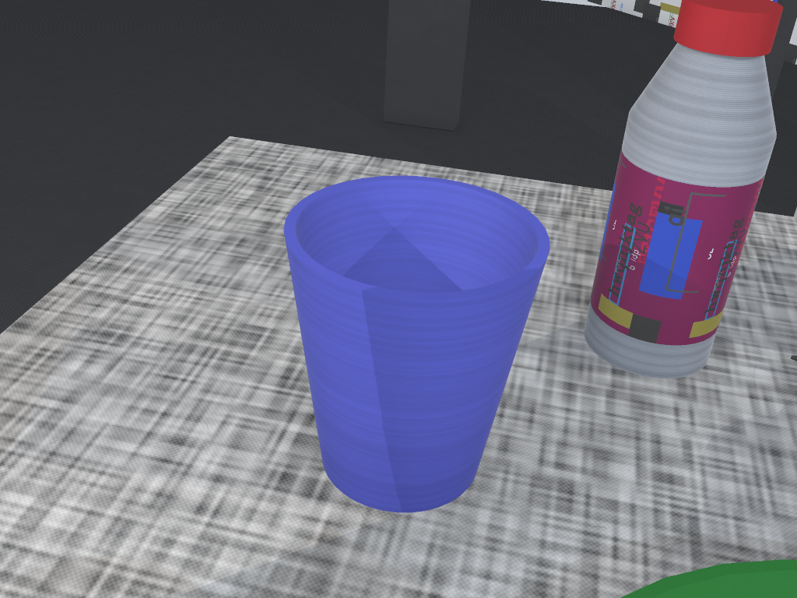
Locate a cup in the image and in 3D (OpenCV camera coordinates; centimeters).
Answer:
(409, 350), at (0.3, 1.2, 20.5)

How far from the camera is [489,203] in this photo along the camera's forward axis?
0.25 metres

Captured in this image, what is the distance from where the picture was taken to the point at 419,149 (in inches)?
96.76

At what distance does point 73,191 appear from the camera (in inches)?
82.22

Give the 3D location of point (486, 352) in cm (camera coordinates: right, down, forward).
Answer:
(2.2, 1.4, 21.3)

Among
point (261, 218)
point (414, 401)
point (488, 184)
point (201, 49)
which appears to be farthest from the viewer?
point (201, 49)

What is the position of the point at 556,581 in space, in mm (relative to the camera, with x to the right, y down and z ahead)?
(43, 76, 228)

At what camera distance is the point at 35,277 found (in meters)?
1.74

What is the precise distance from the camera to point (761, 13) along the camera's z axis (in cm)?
25.0

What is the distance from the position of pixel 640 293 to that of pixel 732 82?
0.08 m

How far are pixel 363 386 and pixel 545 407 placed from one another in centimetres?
9.7

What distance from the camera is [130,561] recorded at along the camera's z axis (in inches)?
8.88

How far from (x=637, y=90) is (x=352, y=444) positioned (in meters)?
3.06

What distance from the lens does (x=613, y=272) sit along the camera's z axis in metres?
0.30

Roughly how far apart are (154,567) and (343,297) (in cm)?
9.2

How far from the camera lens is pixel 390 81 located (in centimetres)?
255.7

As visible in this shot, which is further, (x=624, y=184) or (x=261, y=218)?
(x=261, y=218)

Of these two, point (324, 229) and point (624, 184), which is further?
point (624, 184)
